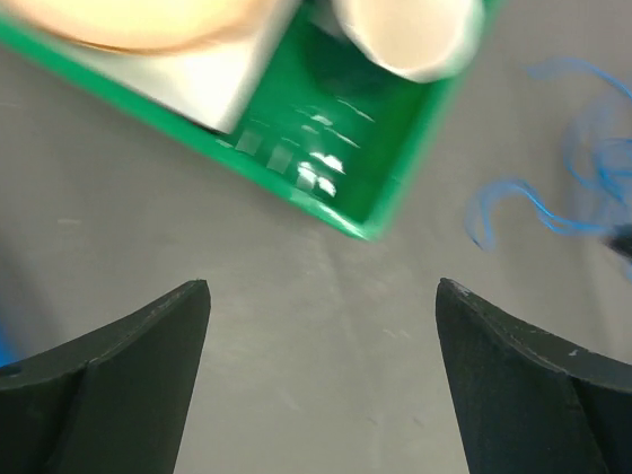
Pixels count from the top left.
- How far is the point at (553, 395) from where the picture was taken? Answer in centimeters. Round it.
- 7 centimeters
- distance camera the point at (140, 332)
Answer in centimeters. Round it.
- 10 centimeters
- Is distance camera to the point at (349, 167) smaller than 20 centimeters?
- No
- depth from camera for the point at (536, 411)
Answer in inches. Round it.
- 3 inches
